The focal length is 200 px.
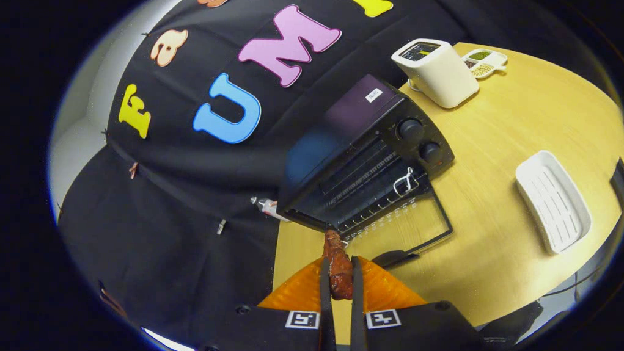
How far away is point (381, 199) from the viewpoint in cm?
37.8

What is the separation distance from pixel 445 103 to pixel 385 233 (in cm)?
37.3

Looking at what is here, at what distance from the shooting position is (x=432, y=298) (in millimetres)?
217

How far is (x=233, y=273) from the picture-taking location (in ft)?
2.47

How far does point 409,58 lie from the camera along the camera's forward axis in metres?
0.38

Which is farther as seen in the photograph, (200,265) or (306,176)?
(200,265)

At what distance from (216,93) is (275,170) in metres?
0.53

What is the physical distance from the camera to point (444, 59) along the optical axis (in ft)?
0.89

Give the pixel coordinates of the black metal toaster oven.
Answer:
[363, 151]

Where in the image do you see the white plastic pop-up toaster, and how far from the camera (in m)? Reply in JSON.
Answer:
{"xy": [436, 72], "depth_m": 0.301}

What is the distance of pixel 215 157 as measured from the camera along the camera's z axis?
3.084 ft

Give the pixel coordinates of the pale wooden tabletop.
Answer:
[510,133]

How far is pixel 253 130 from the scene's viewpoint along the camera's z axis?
2.886ft

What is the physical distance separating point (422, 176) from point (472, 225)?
0.447 ft

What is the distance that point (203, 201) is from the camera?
3.210 ft

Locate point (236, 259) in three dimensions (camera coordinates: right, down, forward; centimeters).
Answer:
(-36.4, 44.3, 81.3)

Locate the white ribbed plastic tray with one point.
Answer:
[552,200]

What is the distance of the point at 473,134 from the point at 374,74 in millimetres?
565

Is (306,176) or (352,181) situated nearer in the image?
(306,176)

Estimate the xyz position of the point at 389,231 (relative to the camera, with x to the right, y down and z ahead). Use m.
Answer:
(0.157, 0.135, 0.379)
